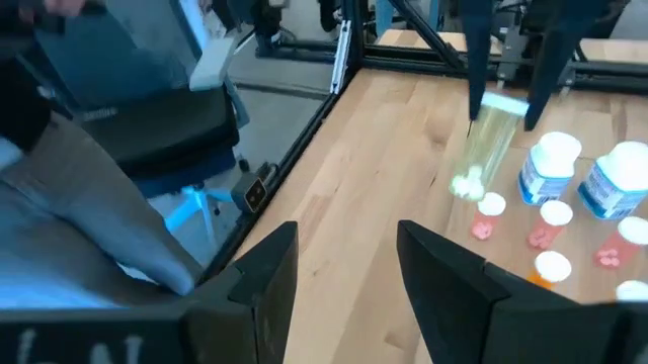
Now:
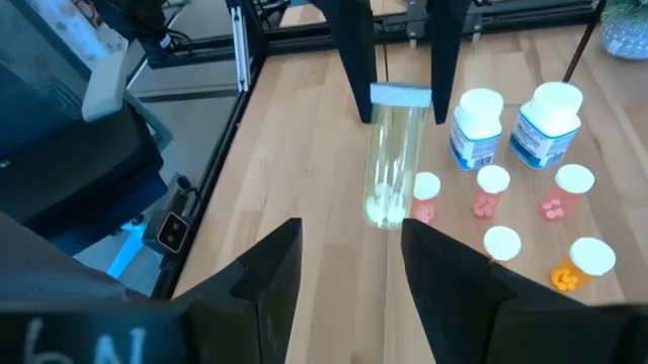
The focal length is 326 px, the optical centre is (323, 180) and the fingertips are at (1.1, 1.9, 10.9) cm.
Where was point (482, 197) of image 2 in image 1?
[540, 229]
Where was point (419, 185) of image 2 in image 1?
[486, 201]
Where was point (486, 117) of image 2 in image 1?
[561, 159]
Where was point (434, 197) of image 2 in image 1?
[497, 216]
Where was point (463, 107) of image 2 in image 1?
[541, 146]
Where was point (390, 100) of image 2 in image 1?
[494, 102]
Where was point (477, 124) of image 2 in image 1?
[551, 164]
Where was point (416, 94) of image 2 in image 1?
[517, 102]
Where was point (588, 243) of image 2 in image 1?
[636, 284]
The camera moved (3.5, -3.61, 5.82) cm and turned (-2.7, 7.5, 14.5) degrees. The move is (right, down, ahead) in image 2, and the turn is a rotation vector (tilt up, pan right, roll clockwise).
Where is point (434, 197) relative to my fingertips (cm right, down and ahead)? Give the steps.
Match in image 1: (497, 216)
Lens distortion: small
Without the rotation = (497, 216) rotated by (2.7, -7.5, -14.5) degrees = (447, 162)
Shift in y = 162 − 197 = -35 px
Pixels from centre = 162 − 180 = -18 px
Depth = (focal length × move down − pixels from centre × move ahead) / shift = (326 × (-3.61) − (-18) × 5.82) / (-35) = (-1176.86 − (-104.76)) / (-35) = -1072.1 / (-35) = 30.6 cm
Right of the camera = (x − centre x) × depth / focal length = (434 − 323) × 30.6 / 326 = 10.4 cm
Down from the camera = (y − centre y) × depth / focal length = (197 − 180) × 30.6 / 326 = 1.6 cm
Offset = (right, down, depth) − fingertips = (10.4, 1.6, 30.6) − (1.1, 1.9, 10.9) = (9.3, -0.3, 19.7) cm
Would the fingertips close on that exact spot? no
